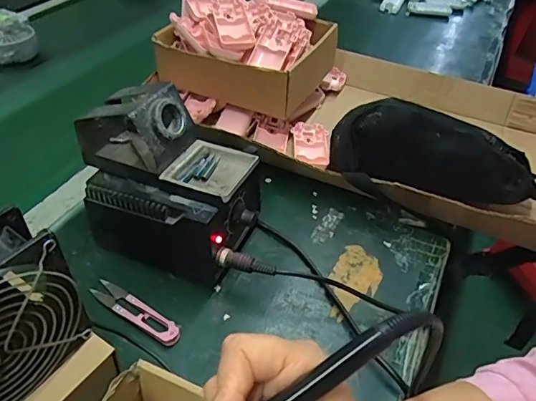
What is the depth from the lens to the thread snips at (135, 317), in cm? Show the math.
Opposite edges: (89, 288), (174, 345)
Actual size parallel to the image plane ≈ 9.5 cm
Size in the image = √((174 - 89)² + (345 - 288)²) = 102 px
Focal length ≈ 470 px
Distance = focal length × actual size / size in the image = 470 × 9.5 / 102 = 43.8 cm
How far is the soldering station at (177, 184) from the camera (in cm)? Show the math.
Opposite edges: (169, 83), (169, 271)
Actual size parallel to the image plane ≈ 18.9 cm
Size in the image = 271 - 83 = 188 px
Distance = focal length × actual size / size in the image = 470 × 18.9 / 188 = 47.2 cm
